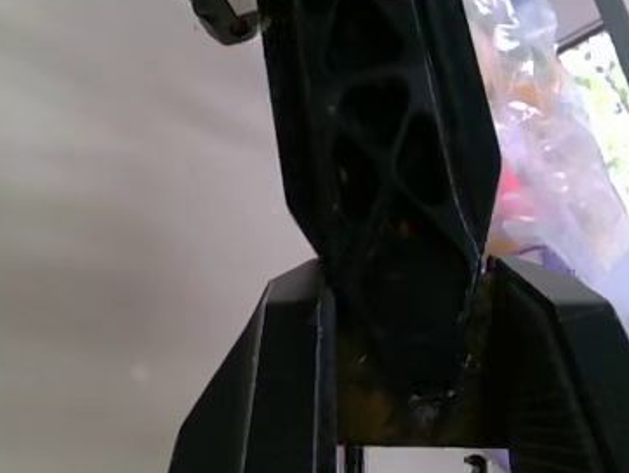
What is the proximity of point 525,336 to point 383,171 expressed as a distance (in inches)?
1.01

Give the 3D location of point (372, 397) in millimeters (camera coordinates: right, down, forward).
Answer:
(7, 21, 87)

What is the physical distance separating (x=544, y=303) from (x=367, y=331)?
22 mm

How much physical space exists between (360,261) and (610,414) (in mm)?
33

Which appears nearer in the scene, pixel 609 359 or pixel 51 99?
pixel 609 359

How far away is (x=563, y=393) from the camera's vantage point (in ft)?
0.220

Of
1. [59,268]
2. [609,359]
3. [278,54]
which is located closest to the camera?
[609,359]

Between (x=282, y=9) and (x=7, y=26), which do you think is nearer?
(x=282, y=9)

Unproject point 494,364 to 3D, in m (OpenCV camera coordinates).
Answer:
(0.023, 0.016, 0.088)

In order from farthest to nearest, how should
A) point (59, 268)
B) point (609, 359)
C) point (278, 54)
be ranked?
1. point (59, 268)
2. point (278, 54)
3. point (609, 359)

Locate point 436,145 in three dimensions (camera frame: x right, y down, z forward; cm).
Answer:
(1.5, -1.1, 8.4)

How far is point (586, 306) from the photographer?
0.245 feet

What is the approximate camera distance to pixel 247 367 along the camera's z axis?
2.75 inches

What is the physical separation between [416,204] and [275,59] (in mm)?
29

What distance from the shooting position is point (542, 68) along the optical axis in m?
0.498

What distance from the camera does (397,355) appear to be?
0.086 meters

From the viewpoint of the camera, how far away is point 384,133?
0.281ft

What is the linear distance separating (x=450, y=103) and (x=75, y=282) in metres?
0.158

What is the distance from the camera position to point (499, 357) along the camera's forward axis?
0.286 feet

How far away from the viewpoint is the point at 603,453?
0.061 m

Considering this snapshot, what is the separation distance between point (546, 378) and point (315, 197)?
35mm

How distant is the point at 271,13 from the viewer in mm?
96
